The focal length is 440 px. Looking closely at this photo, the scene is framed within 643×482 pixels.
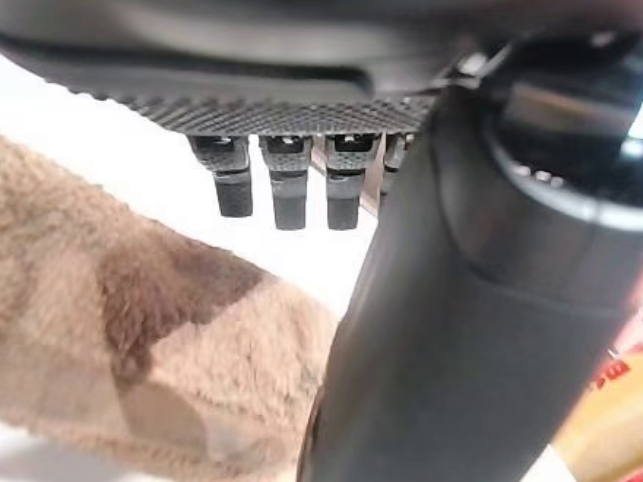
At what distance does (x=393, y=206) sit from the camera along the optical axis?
0.218 feet

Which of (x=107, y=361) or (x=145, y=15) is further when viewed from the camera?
(x=107, y=361)

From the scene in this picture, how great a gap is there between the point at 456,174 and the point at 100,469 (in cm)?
11.7

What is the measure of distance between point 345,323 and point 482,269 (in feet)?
0.097

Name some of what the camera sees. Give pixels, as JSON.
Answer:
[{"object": "tan cloth", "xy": [63, 301]}]

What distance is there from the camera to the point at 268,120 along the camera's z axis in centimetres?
8.1

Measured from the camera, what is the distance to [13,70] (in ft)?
0.619

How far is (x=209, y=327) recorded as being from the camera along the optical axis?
138 mm

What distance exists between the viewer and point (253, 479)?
0.430 feet

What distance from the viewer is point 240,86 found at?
0.063 meters

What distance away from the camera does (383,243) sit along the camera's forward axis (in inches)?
2.70

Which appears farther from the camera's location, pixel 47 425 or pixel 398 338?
pixel 47 425

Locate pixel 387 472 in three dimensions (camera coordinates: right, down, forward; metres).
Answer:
(0.011, 0.038, 0.073)

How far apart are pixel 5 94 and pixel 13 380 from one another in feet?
0.421

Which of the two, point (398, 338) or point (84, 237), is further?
point (84, 237)

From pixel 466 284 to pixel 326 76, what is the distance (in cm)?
3.3

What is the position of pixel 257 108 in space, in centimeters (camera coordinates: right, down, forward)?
(-1.0, -2.2, 7.2)

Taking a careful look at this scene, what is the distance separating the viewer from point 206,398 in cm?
13.0
